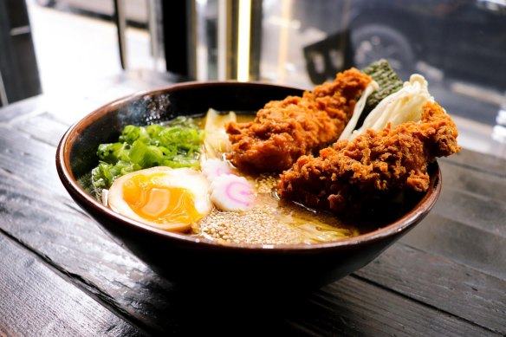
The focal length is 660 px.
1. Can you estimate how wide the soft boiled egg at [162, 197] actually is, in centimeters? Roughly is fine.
Close to 3 cm.
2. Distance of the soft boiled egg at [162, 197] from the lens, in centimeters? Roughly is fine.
37 cm.
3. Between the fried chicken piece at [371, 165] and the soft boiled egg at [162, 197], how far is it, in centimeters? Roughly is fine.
The distance is about 12 cm.
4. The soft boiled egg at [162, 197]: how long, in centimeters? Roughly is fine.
It measures roughly 6 cm.
